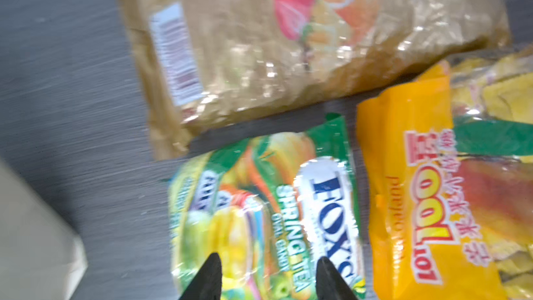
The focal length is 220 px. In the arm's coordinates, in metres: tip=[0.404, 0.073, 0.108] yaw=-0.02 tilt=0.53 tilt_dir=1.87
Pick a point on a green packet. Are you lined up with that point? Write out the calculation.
Green packet: pixel (266, 211)
Where the gripper would land: (281, 223)
Offset right in the picture ≈ -0.010 m
Offset up in the picture ≈ 0.007 m
Picture right, in the arm's axes = (cos(yaw), sin(yaw)) = (cos(-0.02), sin(-0.02)) = (1.000, -0.020)
Picture up, in the arm's axes = (-sin(yaw), cos(yaw)) = (0.020, 1.000)
Move = offset right · picture right + offset up · picture up = -0.010 · (1.000, -0.020) + 0.007 · (0.020, 1.000) = (-0.010, 0.007) m
Goal = tip + move = (0.404, 0.073) + (-0.010, 0.007) = (0.394, 0.080) m
Distance to move = √((-0.010)² + 0.007²) = 0.012 m
Lined up (within 0.02 m)? 0.012 < 0.02, so yes
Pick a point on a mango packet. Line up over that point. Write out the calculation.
Mango packet: pixel (445, 208)
Where the gripper would land: (281, 223)
Offset right in the picture ≈ 0.096 m
Offset up in the picture ≈ 0.014 m
Picture right, in the arm's axes = (cos(yaw), sin(yaw)) = (cos(-0.02), sin(-0.02)) = (1.000, -0.020)
Picture up, in the arm's axes = (-sin(yaw), cos(yaw)) = (0.020, 1.000)
Move = offset right · picture right + offset up · picture up = 0.096 · (1.000, -0.020) + 0.014 · (0.020, 1.000) = (0.096, 0.012) m
Goal = tip + move = (0.404, 0.073) + (0.096, 0.012) = (0.500, 0.085) m
Distance to move = √(0.096² + 0.012²) = 0.097 m
Lined up before moving (within 0.02 m)? 0.097 ≥ 0.02, so no
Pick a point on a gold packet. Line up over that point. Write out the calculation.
Gold packet: pixel (291, 37)
Where the gripper would land: (281, 223)
Offset right in the picture ≈ 0.008 m
Offset up in the picture ≈ 0.111 m
Picture right, in the arm's axes = (cos(yaw), sin(yaw)) = (cos(-0.02), sin(-0.02)) = (1.000, -0.020)
Picture up, in the arm's axes = (-sin(yaw), cos(yaw)) = (0.020, 1.000)
Move = offset right · picture right + offset up · picture up = 0.008 · (1.000, -0.020) + 0.111 · (0.020, 1.000) = (0.010, 0.111) m
Goal = tip + move = (0.404, 0.073) + (0.010, 0.111) = (0.414, 0.184) m
Distance to move = √(0.010² + 0.111²) = 0.111 m
Lined up before moving (within 0.02 m)? 0.111 ≥ 0.02, so no
